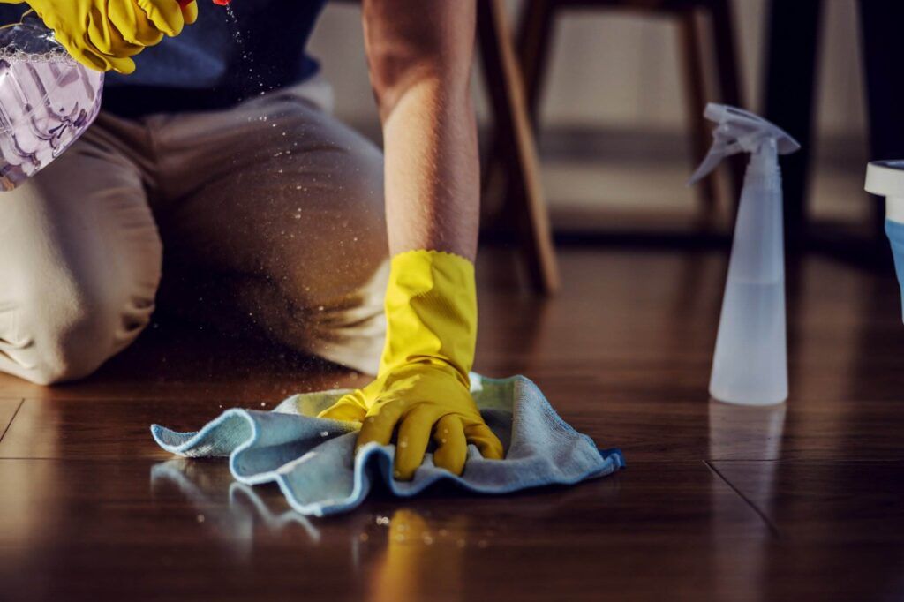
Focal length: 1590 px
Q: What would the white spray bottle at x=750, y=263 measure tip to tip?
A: 29 centimeters
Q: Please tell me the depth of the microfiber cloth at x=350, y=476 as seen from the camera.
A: 131 centimeters
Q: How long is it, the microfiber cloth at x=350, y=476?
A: 39 centimeters
